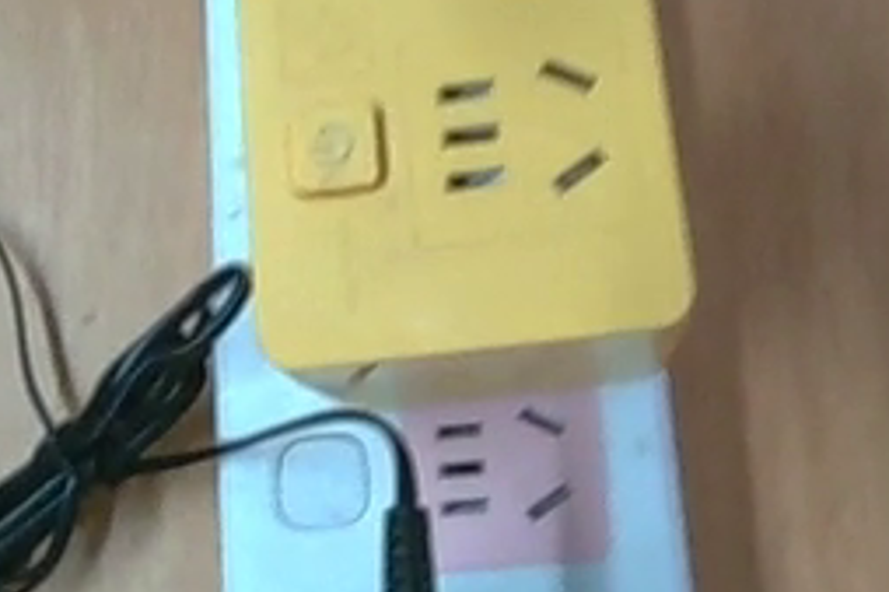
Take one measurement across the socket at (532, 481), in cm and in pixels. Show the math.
True size ≈ 3.1 cm
Opposite edges: (423, 491), (608, 475)
Size in the image = sqrt((608 - 423)^2 + (491 - 475)^2) = 186 px
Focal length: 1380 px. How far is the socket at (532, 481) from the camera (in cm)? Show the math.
Distance from the camera = focal length * true size / size in the image = 1380 * 3.1 / 186 = 23.0 cm
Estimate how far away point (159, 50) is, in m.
0.292
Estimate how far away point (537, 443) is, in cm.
23.4
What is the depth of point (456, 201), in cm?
18.6
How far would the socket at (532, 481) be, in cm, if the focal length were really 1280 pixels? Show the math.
Distance from the camera = focal length * true size / size in the image = 1280 * 3.1 / 186 = 21.3 cm
